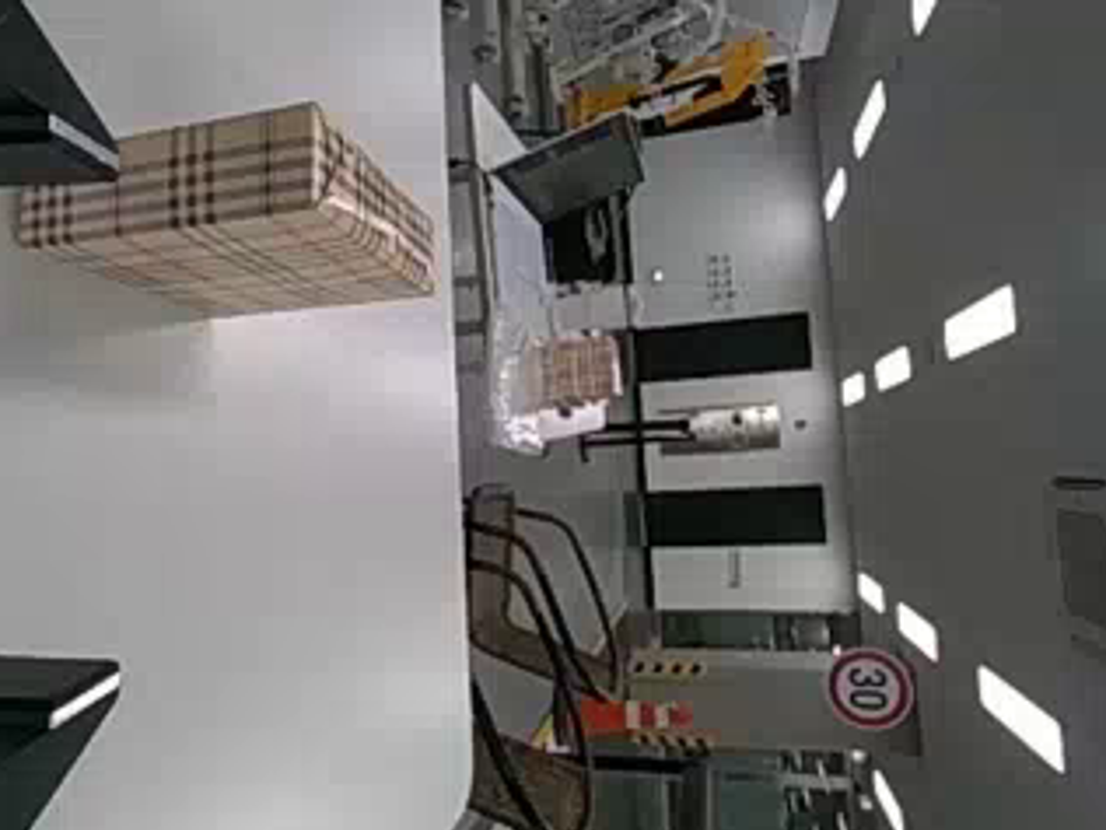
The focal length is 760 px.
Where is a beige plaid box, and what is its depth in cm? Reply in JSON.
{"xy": [250, 218], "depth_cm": 21.4}
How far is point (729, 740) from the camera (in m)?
7.54
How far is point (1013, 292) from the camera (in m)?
4.33
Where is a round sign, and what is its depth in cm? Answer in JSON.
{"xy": [869, 684], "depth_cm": 434.7}
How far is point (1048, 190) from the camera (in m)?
3.84
